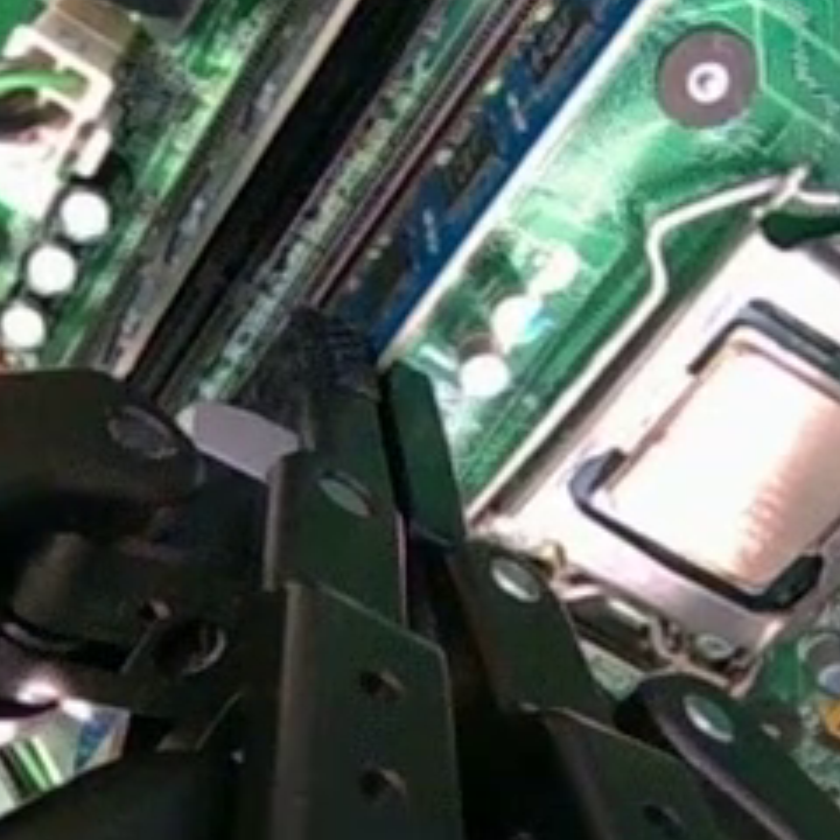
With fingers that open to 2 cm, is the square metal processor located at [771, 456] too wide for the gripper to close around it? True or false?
true
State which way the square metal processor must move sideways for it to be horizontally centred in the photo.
left
